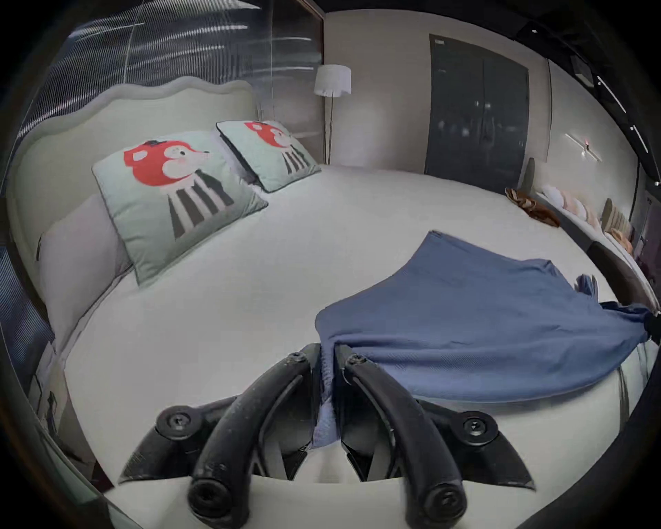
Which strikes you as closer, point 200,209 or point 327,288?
point 327,288

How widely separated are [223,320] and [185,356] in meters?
0.07

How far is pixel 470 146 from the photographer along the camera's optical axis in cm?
183.3

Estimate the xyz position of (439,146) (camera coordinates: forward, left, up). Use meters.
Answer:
(2.000, -1.406, 1.529)

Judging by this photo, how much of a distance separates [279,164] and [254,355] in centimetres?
74.2

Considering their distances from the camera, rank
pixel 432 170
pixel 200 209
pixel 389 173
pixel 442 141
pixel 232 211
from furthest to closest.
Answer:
pixel 432 170 > pixel 442 141 > pixel 389 173 > pixel 232 211 > pixel 200 209

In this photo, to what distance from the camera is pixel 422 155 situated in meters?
2.15

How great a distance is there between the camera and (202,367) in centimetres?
17.9

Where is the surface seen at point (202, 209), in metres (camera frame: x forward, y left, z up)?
(0.382, 0.299, 0.128)

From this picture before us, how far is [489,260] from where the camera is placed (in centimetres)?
29.2

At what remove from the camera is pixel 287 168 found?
745mm

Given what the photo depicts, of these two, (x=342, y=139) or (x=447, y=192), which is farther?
(x=342, y=139)

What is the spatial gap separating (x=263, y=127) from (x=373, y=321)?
911mm

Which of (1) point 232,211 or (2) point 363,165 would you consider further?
(2) point 363,165

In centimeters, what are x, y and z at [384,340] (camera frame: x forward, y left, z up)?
(18.3, -5.3, -7.6)

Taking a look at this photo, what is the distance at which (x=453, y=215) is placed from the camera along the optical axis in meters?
0.51

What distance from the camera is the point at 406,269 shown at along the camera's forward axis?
29.5 centimetres

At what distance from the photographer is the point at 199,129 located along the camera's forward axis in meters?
0.67

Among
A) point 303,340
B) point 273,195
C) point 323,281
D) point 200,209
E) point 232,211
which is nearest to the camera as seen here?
point 303,340

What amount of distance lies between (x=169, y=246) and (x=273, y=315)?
0.29 meters

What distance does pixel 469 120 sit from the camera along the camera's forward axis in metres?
1.62

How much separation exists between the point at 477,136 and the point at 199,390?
3.13 meters

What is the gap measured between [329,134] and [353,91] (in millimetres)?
708
